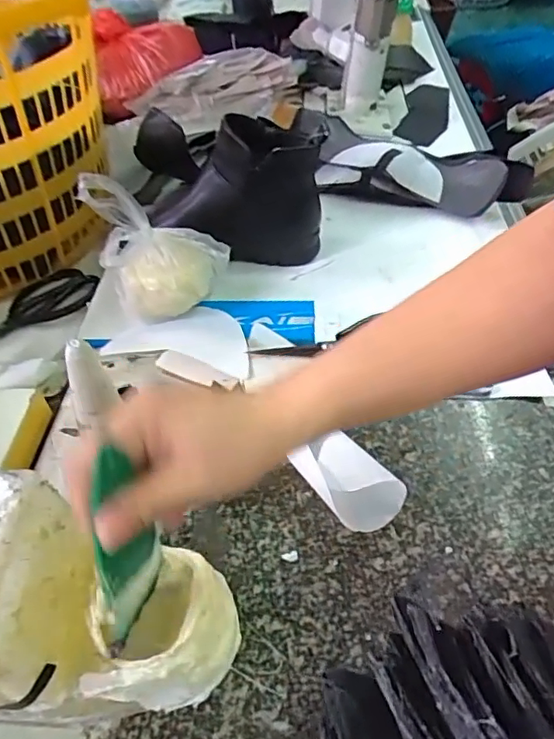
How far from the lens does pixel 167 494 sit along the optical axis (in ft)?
0.839

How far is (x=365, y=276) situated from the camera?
2.088 ft

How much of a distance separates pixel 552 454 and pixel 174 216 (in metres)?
0.449

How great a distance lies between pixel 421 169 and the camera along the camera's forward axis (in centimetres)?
70.2

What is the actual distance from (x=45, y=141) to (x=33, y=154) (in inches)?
0.83

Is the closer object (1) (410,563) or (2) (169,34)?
(1) (410,563)

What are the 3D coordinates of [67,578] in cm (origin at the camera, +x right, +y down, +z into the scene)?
(-12.2, 12.2, 32.3)

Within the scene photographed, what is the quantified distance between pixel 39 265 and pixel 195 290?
0.243m

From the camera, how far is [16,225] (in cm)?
61.3

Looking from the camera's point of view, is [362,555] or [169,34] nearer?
[362,555]

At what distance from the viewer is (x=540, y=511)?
40.4cm

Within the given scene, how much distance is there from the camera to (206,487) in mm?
261

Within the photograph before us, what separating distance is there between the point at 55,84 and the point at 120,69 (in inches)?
21.00

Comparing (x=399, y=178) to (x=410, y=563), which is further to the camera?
(x=399, y=178)

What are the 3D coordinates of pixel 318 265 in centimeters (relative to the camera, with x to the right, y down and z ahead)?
(4.8, -12.0, 64.4)

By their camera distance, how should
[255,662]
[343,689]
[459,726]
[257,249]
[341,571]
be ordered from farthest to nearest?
[257,249], [341,571], [255,662], [343,689], [459,726]

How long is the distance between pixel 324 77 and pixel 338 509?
0.842 meters

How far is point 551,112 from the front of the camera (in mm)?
1546

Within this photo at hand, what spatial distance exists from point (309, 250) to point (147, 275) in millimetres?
193

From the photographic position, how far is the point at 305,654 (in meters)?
0.343

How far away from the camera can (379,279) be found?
0.633 m

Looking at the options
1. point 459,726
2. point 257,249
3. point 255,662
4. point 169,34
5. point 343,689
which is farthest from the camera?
point 169,34

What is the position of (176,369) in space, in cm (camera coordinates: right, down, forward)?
(-9.4, 0.0, 51.8)
